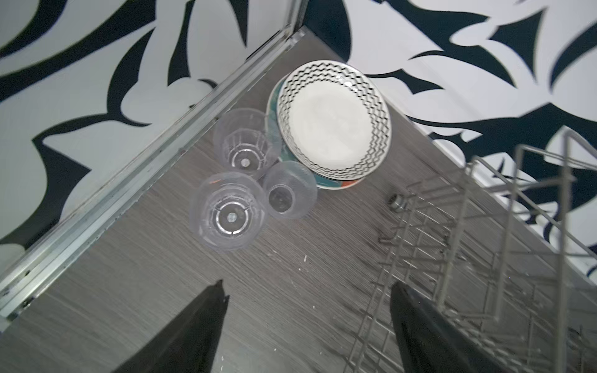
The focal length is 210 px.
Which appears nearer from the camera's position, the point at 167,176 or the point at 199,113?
the point at 167,176

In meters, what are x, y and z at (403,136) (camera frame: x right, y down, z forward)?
(0.221, -0.090, 0.466)

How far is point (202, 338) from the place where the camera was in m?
0.075

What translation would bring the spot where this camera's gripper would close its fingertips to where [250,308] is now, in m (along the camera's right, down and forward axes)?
(-0.077, 0.120, 0.199)

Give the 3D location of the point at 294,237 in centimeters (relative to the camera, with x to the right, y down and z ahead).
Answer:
(-1.5, 8.7, 33.9)

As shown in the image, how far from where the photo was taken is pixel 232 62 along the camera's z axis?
1.347ft

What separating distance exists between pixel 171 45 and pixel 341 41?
12.97 inches

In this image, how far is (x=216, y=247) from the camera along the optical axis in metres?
0.301

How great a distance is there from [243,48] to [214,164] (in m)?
0.234

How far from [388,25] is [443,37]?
0.097 meters

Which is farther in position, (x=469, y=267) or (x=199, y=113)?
(x=469, y=267)

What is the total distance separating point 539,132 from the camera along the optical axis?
39.6 cm

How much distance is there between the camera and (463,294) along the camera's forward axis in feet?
1.321

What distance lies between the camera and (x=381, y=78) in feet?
1.541

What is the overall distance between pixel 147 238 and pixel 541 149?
2.307ft

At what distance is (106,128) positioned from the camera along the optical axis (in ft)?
0.903

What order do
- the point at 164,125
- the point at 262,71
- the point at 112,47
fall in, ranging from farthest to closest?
the point at 262,71 > the point at 164,125 > the point at 112,47

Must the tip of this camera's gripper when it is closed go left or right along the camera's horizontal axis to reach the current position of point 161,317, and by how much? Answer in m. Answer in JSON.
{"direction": "left", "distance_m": 0.181}

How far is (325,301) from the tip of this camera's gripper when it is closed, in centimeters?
26.7

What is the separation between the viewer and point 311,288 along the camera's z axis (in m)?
0.326

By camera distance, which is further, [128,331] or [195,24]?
[195,24]

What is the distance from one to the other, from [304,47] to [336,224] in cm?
35.8

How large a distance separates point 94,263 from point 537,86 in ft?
2.310

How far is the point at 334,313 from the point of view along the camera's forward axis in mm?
326

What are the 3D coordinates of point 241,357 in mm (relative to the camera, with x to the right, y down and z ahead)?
(-83, 222, 277)

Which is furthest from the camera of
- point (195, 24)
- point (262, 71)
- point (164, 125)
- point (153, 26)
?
point (262, 71)

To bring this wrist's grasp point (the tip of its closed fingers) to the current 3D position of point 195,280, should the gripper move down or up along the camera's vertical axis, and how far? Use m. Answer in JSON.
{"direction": "down", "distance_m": 0.078}
